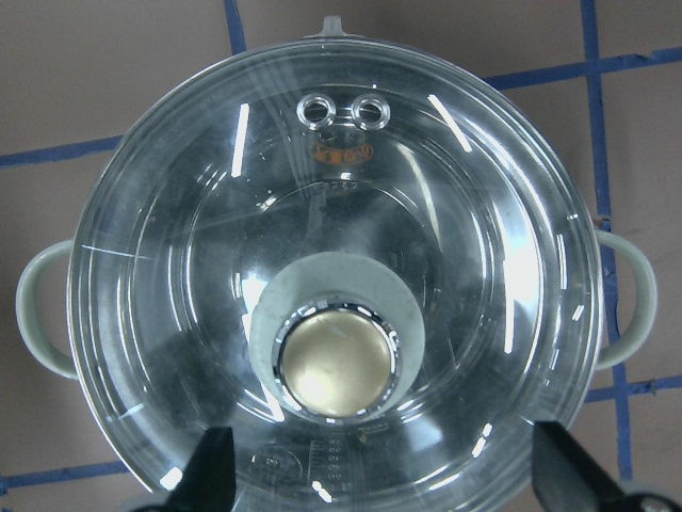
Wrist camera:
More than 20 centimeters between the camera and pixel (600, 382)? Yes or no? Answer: Yes
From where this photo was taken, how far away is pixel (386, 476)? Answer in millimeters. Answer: The distance between the lens and pixel (386, 476) is 257 millimeters.
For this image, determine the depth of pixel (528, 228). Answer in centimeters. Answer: The distance between the lens and pixel (528, 228) is 24 centimeters.
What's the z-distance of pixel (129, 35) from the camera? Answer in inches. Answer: The distance from the camera to pixel (129, 35) is 13 inches.
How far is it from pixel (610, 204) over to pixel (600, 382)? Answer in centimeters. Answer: Pixel (610, 204) and pixel (600, 382) sit about 13 centimeters from each other.
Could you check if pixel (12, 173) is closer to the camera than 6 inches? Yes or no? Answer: No
